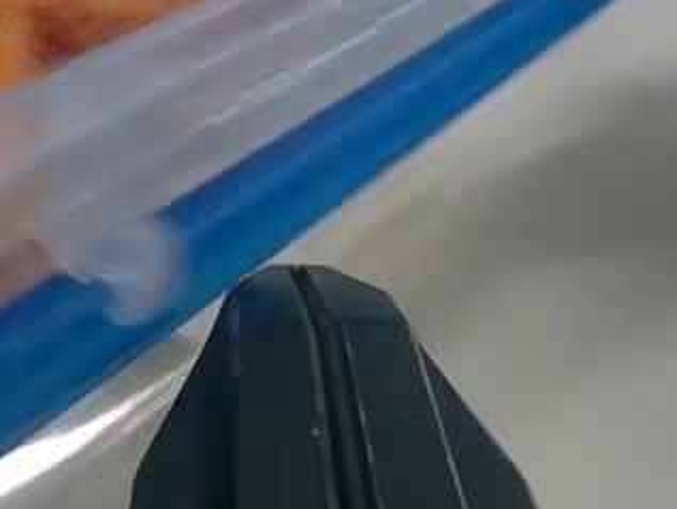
Which one's further back, the spot at [631, 165] or the spot at [577, 360]? Probably the spot at [631, 165].
How far away does the spot at [584, 219] sit from the point where this was shot? Approximately 208 millimetres.
Is the spot at [537, 199] at less than 83 millimetres from the camera? No
